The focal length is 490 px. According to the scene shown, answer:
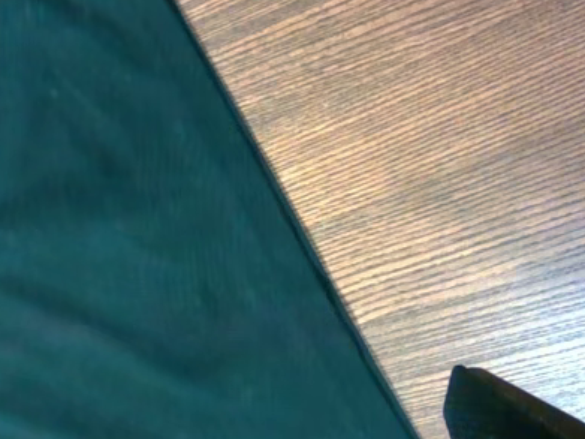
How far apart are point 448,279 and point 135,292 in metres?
0.15

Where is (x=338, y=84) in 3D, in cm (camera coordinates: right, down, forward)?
(2.0, -6.0, 21.8)

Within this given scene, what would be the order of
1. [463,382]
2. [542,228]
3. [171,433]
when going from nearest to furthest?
[463,382] → [542,228] → [171,433]

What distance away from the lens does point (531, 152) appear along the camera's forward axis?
0.709 feet

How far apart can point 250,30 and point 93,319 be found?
0.529ft

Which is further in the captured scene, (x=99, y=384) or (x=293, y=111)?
(x=99, y=384)

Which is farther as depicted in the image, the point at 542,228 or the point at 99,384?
the point at 99,384

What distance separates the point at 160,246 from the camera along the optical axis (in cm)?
23.1

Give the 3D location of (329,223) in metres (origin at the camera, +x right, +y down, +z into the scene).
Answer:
(0.016, 0.002, 0.225)

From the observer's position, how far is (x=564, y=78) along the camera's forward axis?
8.36 inches

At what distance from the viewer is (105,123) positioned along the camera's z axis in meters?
0.23

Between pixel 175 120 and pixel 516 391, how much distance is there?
0.598 ft

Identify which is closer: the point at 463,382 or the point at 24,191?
the point at 463,382

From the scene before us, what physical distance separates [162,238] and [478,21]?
168 millimetres

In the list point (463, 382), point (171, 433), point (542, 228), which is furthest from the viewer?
point (171, 433)

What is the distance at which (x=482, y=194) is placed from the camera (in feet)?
0.72

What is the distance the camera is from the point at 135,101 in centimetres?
22.4

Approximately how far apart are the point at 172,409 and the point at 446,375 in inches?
5.16

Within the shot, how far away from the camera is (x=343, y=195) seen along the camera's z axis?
22.3cm

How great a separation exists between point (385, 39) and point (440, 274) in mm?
105

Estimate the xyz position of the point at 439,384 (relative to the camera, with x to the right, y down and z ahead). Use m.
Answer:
(0.064, 0.074, 0.229)

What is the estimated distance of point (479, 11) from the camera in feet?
0.69

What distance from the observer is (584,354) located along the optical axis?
0.735ft
